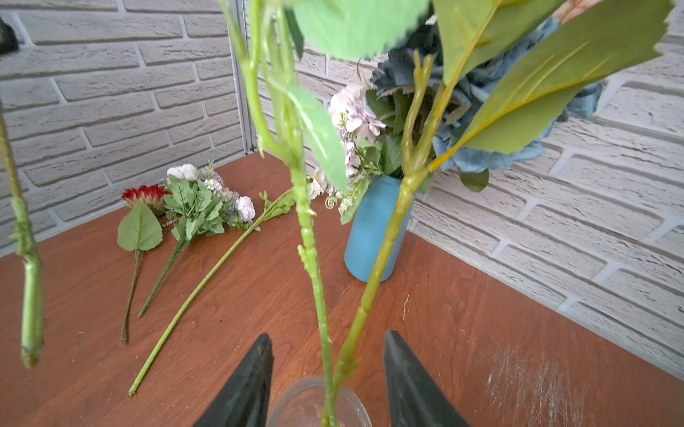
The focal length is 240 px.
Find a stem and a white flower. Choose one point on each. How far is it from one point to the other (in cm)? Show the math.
Stem: at (139, 252), depth ≈ 45.8 cm
White flower: at (184, 172), depth ≈ 48.7 cm
Difference across the image ≈ 16.2 cm
Depth difference = 48.7 − 45.8 = 2.9 cm
Straight-line distance = √(difference across the image² + depth difference²) = √(16.2² + 2.9²) = 16.5 cm
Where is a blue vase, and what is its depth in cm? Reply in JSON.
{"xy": [376, 208], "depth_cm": 36.1}
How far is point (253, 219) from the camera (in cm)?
56.3
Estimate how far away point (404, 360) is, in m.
0.078
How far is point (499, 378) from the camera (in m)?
0.356
